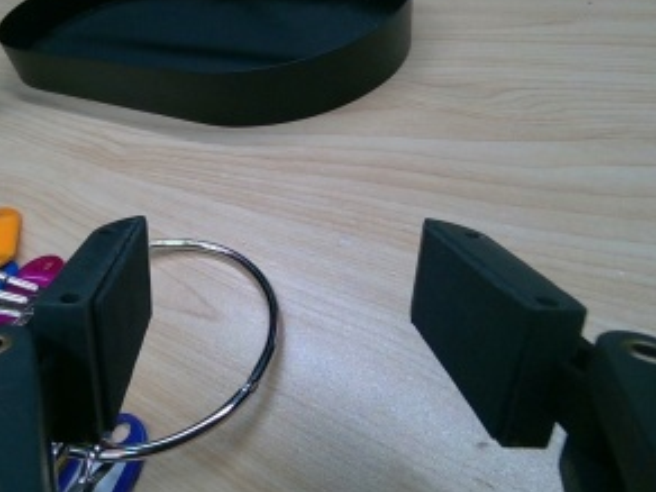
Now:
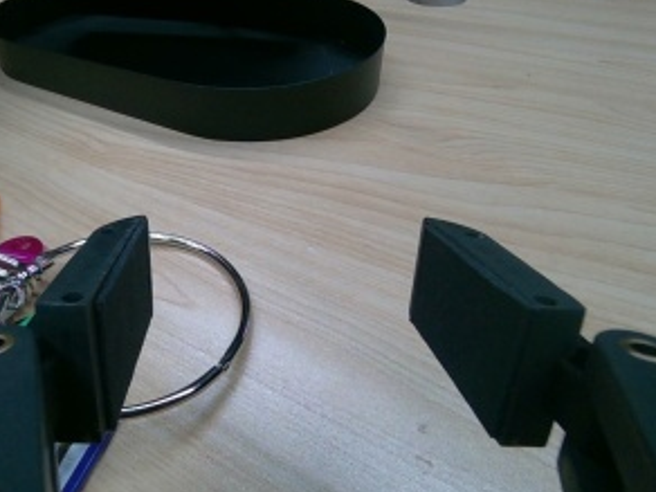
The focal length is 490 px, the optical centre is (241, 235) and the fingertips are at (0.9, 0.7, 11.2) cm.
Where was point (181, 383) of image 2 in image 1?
[211, 407]
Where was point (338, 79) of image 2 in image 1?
[361, 43]
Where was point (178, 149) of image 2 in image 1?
[197, 142]
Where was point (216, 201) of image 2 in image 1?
[239, 195]
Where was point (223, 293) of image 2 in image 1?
[250, 300]
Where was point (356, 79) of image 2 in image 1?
[381, 40]
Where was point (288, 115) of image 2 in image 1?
[309, 90]
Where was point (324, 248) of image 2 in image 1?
[359, 238]
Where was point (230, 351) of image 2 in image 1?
[259, 368]
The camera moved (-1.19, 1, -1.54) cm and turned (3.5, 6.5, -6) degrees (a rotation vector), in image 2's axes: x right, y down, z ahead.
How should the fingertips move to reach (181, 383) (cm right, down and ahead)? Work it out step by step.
Match in image 1: (211, 407)
Lens distortion: small
Corrected for the turn = (211, 407) rotated by (-3.5, -6.5, 6) degrees = (133, 437)
Disparity in y = 437 - 383 = 54 px
Pixels from centre = 437 - 235 = 202 px
Depth = (focal length · move down - pixels from centre · move ahead) / disparity = (490 · 1 - 202 · (-1.54)) / 54 = (490 - (-311.08)) / 54 = 801.08 / 54 = 14.8 cm
Right of the camera = (x - centre x) · depth / focal length = (181 - 241) · 14.8 / 490 = -1.8 cm
Down from the camera = (y - centre y) · depth / focal length = (383 - 235) · 14.8 / 490 = 4.5 cm
From the fingertips = (right, down, depth) - fingertips = (-1.8, 4.5, 14.8) - (0.9, 0.7, 11.2) = (-2.7, 3.8, 3.6) cm
Between the fingers? no
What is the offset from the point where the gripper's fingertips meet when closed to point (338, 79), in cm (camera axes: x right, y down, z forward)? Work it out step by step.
Match in image 1: (361, 43)
Lens distortion: small
Corrected for the turn = (361, 43) rotated by (-3.5, -6.5, 6) degrees = (319, 91)
Disparity in x = 319 - 338 = -19 px
Pixels from centre = 319 - 241 = 78 px
Depth = (focal length · move right - pixels from centre · move ahead) / disparity = (490 · (-1.19) - 78 · (-1.54)) / (-19) = (-583.1 - (-120.12)) / (-19) = -462.98 / (-19) = 24.4 cm
Right of the camera = (x - centre x) · depth / focal length = (338 - 241) · 24.4 / 490 = 4.8 cm
Down from the camera = (y - centre y) · depth / focal length = (79 - 235) · 24.4 / 490 = -7.8 cm
From the fingertips = (right, down, depth) - fingertips = (4.8, -7.8, 24.4) - (0.9, 0.7, 11.2) = (3.9, -8.5, 13.2) cm
Between the fingers? no
